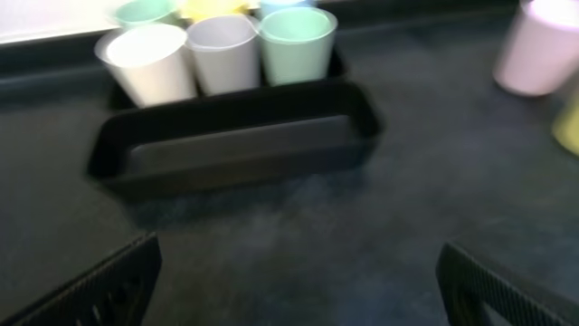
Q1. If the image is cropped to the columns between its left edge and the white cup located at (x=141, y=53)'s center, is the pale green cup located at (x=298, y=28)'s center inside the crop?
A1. no

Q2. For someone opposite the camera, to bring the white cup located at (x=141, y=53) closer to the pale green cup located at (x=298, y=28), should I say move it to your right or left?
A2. left

